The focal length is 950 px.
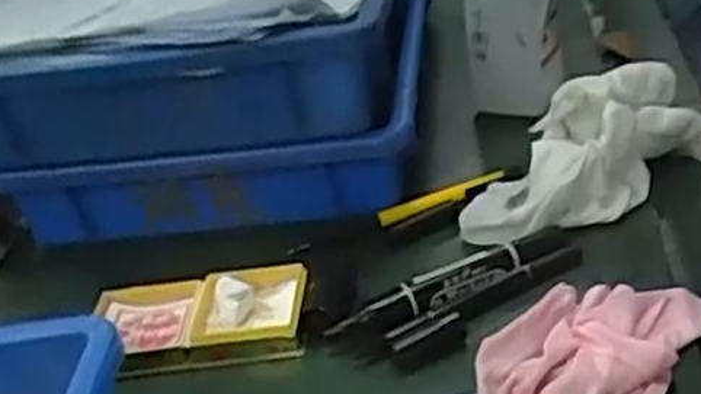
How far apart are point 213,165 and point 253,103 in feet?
0.16

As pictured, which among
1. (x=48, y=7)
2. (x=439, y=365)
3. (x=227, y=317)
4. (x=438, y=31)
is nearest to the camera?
(x=439, y=365)

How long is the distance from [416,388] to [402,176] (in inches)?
5.59

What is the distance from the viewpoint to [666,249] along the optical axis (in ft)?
1.61

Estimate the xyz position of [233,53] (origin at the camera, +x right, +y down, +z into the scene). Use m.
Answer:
(-0.056, -0.070, 0.482)

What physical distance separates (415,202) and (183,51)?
14.8cm

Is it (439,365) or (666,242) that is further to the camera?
(666,242)

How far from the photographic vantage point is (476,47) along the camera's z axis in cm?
59.9

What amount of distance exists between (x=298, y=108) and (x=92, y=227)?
150 millimetres

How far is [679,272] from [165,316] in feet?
0.88

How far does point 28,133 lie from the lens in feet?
1.71

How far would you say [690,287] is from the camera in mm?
455

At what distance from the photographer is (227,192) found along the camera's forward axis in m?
0.55

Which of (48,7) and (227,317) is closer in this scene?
(227,317)

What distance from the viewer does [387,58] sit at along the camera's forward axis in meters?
0.51

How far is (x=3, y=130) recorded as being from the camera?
52.1 centimetres

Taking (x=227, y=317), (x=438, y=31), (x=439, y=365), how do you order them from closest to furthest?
1. (x=439, y=365)
2. (x=227, y=317)
3. (x=438, y=31)

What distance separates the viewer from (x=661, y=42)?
0.72 meters

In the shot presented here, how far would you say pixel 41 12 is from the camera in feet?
1.94

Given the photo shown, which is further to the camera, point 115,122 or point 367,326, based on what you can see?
point 115,122

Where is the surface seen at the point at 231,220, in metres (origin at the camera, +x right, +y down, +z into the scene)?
(-0.066, 0.014, 0.558)

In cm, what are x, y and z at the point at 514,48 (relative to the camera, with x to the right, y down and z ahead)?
(10.3, -9.3, 58.9)

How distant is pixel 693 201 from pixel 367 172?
187 millimetres
